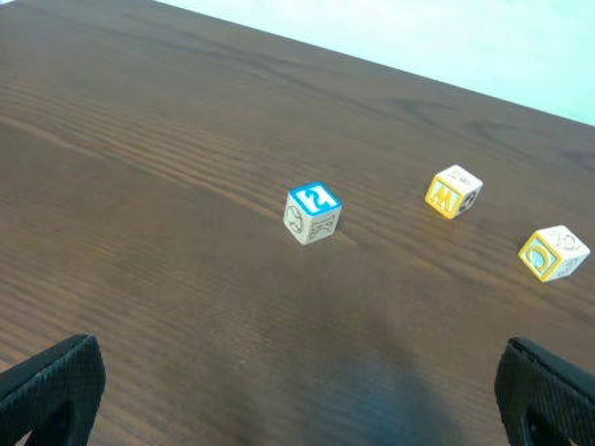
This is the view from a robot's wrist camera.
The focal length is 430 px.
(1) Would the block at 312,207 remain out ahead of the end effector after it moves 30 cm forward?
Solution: No.
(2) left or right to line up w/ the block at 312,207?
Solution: Right, as far as I can tell.
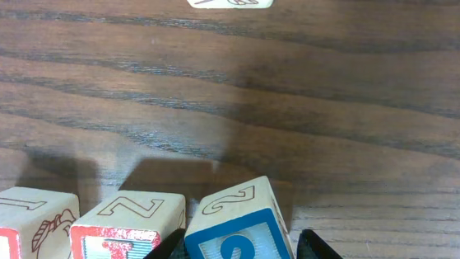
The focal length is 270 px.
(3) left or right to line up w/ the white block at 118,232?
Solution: Left, as far as I can tell.
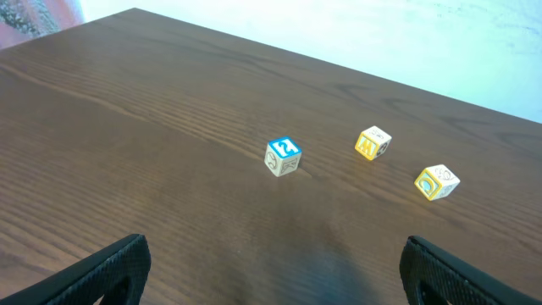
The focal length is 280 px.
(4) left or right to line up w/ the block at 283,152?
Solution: Right, as far as I can tell.
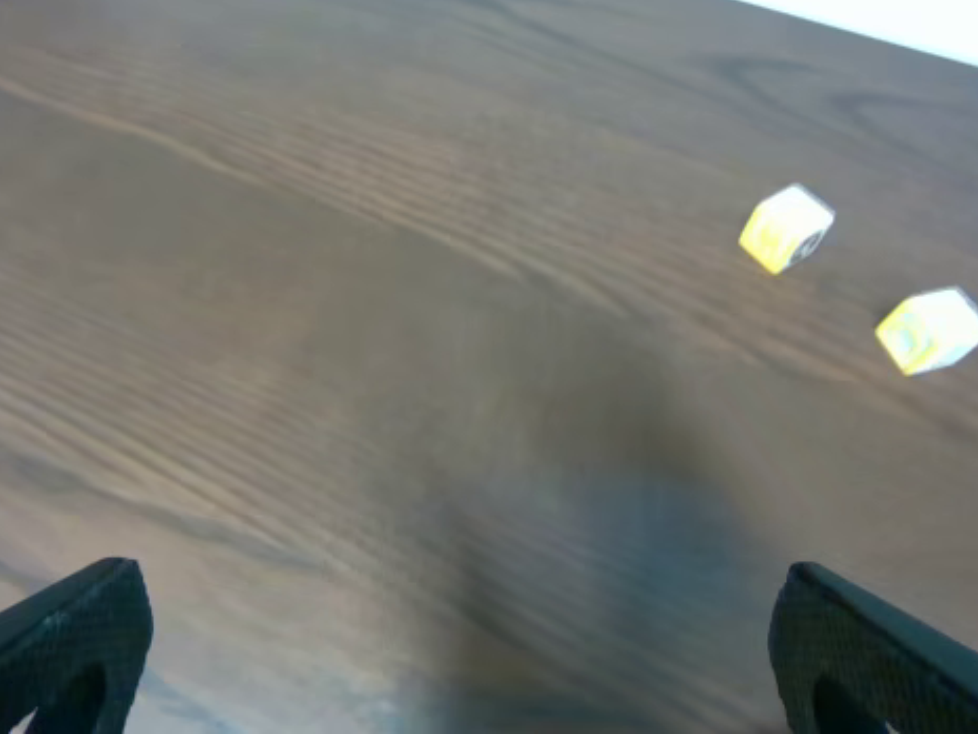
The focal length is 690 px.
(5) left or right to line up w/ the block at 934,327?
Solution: Right, as far as I can tell.
